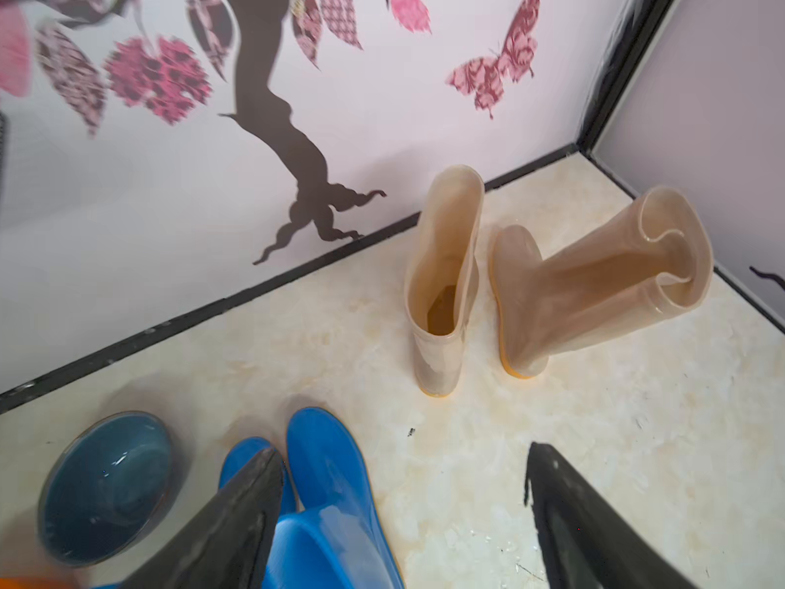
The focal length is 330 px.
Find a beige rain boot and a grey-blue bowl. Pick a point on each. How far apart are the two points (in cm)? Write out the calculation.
Beige rain boot: at (617, 298), depth ≈ 28.8 cm
Grey-blue bowl: at (108, 489), depth ≈ 40.5 cm
Gap in the image plane ≈ 59.1 cm
Depth gap = 40.5 - 28.8 = 11.7 cm
Distance = √(gap in the image plane² + depth gap²) = √(59.1² + 11.7²) = 60.2 cm
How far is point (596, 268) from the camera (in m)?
0.362
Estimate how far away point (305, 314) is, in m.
0.537
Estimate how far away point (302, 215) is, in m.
0.542
